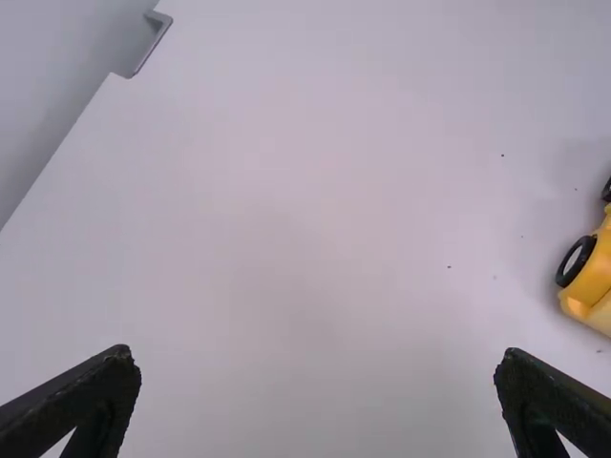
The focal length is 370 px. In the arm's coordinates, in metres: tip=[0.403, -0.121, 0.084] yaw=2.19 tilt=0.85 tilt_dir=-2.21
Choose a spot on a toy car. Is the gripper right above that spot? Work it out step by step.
Toy car: pixel (584, 271)
Going straight down, the gripper lands at: (388, 366)
Offset right in the picture ≈ 0.091 m
Offset up in the picture ≈ 0.037 m
Picture right, in the arm's axes = (cos(yaw), sin(yaw)) = (cos(2.19), sin(2.19)) = (-0.580, 0.814)
Picture up, in the arm's axes = (-sin(yaw), cos(yaw)) = (-0.814, -0.580)
Move = offset right · picture right + offset up · picture up = 0.091 · (-0.580, 0.814) + 0.037 · (-0.814, -0.580) = (-0.083, 0.053) m
Target = tip + move = (0.403, -0.121) + (-0.083, 0.053) = (0.320, -0.068) m
Length of the move = √((-0.083)² + 0.053²) = 0.098 m
Lined up (within 0.02 m)? 0.098 ≥ 0.02, so no
